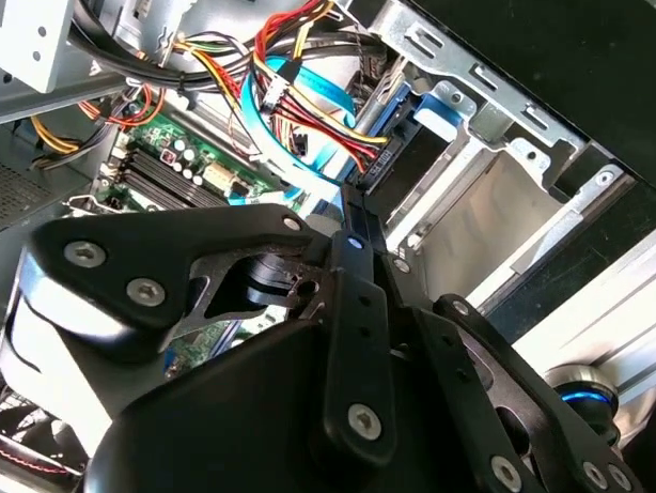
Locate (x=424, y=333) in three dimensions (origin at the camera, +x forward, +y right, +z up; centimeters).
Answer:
(9.5, 2.2, -1.9)

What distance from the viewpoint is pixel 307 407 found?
71mm

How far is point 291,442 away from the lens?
64 mm

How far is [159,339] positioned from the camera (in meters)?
0.071

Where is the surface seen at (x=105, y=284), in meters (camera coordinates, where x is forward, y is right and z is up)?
(0.070, -0.037, -0.006)

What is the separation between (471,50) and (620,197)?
0.234ft

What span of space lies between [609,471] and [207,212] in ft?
0.337

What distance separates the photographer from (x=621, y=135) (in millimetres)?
133

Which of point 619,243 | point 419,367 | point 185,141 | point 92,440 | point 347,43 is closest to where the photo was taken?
point 92,440

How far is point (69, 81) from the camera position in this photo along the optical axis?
0.236m

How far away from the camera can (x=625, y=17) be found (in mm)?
119

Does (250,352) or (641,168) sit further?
(641,168)

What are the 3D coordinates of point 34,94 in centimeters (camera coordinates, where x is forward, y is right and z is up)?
(21.2, -14.9, 7.7)

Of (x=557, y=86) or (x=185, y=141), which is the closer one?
(x=557, y=86)

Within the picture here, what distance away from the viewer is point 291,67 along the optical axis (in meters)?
0.151

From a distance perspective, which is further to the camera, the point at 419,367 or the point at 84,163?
the point at 84,163

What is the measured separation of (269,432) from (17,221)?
30.7cm

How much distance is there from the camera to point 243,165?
32.9 cm

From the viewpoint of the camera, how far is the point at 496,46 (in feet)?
0.414

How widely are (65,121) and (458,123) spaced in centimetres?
32.1

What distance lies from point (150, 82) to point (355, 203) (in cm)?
17.6

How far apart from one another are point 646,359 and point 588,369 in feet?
0.165

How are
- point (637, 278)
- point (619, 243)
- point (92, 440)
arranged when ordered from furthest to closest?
point (637, 278) > point (619, 243) > point (92, 440)
